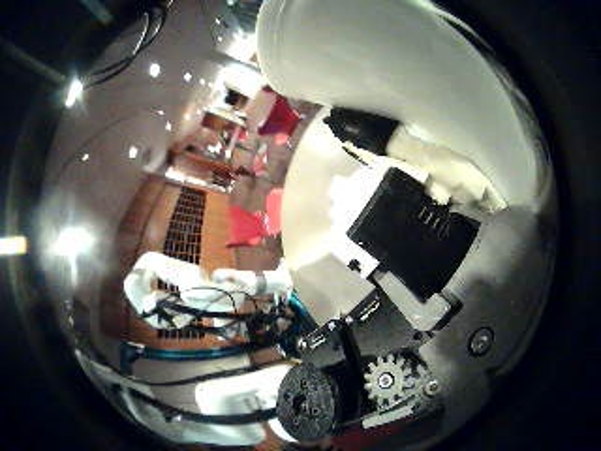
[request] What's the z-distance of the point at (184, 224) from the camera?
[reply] Roughly 3186 millimeters.
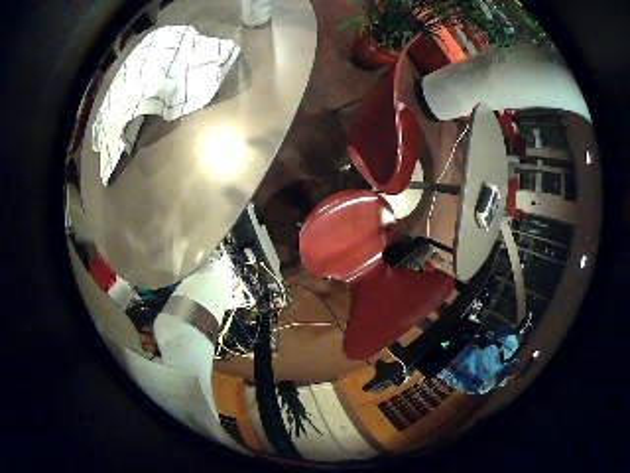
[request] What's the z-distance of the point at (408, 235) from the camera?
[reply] Roughly 1525 millimeters.
